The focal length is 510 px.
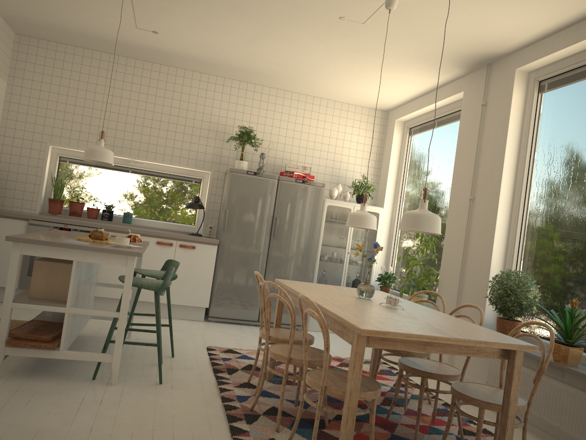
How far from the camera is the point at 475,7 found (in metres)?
3.63

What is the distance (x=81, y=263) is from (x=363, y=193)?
3788 mm

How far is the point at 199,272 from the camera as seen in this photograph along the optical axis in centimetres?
562

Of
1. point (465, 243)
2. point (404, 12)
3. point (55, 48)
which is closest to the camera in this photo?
point (404, 12)

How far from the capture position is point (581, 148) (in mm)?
3676

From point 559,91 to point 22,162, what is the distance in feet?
17.8

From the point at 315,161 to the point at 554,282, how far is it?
3.44m

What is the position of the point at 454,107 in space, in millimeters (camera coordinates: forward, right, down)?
(5416, 1725, -1160)

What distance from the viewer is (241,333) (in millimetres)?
5348

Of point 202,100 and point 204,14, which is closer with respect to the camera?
point 204,14

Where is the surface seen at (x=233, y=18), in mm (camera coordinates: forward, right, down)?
(4410, -515, -1721)

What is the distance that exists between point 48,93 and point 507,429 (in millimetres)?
5613

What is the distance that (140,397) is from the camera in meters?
3.09

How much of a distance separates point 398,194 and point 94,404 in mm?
4549

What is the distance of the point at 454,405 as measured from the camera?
2799mm

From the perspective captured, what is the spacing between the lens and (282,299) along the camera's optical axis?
9.47 ft

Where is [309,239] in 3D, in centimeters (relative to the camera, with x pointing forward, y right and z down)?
(597, 19, 28)

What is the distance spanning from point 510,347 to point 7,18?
5.55m

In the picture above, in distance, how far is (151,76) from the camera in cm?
604

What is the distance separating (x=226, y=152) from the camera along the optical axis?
625 centimetres

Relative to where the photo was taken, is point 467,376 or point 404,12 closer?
point 404,12

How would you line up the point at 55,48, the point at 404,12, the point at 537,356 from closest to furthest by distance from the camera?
the point at 537,356 < the point at 404,12 < the point at 55,48
